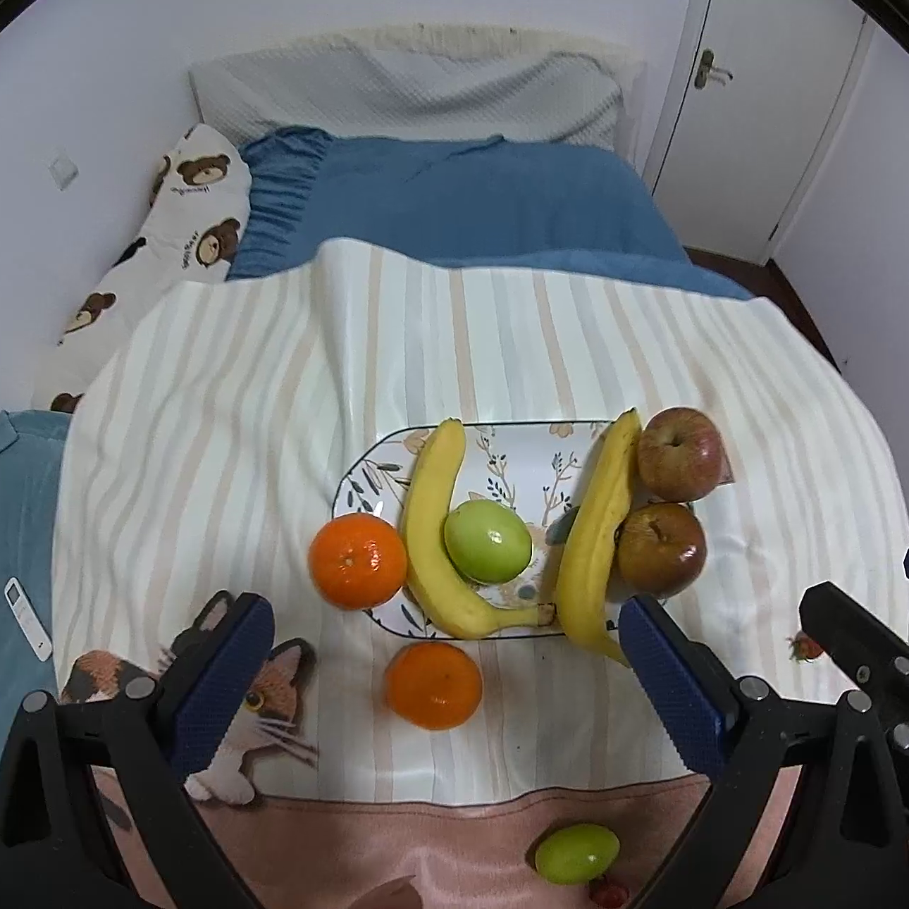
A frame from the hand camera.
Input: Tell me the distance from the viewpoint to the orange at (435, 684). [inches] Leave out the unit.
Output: 9.8
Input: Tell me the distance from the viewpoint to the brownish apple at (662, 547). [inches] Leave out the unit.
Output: 9.6
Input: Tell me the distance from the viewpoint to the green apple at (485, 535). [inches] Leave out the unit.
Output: 10.7
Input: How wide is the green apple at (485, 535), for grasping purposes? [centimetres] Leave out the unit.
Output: 5.2
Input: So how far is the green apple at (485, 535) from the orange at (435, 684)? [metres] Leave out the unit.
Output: 0.102
